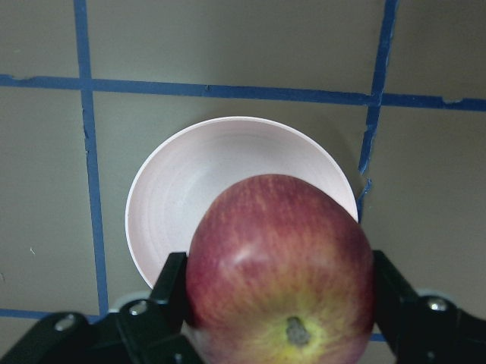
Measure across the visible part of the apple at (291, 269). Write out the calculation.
Real size: about 6.6 cm
Endpoints: (187, 269), (373, 269)
Size in the image = 373 - 187 = 186 px
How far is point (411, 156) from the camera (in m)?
0.304
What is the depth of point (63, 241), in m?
0.340
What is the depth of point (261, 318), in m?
0.110
